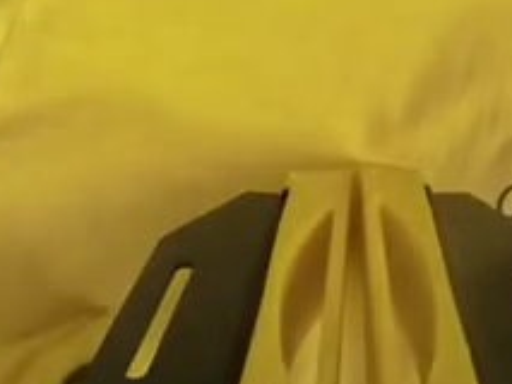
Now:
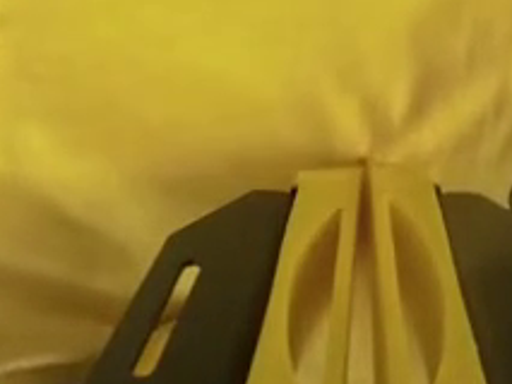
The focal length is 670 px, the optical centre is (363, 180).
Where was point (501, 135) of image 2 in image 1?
[495, 144]
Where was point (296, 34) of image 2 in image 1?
[306, 26]
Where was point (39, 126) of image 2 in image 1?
[62, 75]
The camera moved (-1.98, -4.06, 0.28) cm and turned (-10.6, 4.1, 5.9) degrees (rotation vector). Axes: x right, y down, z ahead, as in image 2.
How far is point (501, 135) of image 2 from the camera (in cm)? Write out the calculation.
Match in image 1: (495, 144)
Lens distortion: small
Corrected for the turn = (495, 144) rotated by (10.6, -4.1, -5.9) degrees = (438, 7)
Parallax in y = 7 - 135 = -128 px
Pixels from centre = 7 - 180 = -173 px
Depth = (focal length × move down - pixels from centre × move ahead) / parallax = (670 × (-4.06) - (-173) × 0.28) / (-128) = (-2720.2 - (-48.44)) / (-128) = -2671.76 / (-128) = 20.9 cm
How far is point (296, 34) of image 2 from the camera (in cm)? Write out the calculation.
Match in image 1: (306, 26)
Lens distortion: small
Corrected for the turn = (306, 26) rotated by (10.6, -4.1, -5.9) degrees = (229, -104)
Parallax in y = -104 - 34 = -138 px
Pixels from centre = -104 - 180 = -284 px
Depth = (focal length × move down - pixels from centre × move ahead) / parallax = (670 × (-4.06) - (-284) × 0.28) / (-138) = (-2720.2 - (-79.52)) / (-138) = -2640.68 / (-138) = 19.1 cm
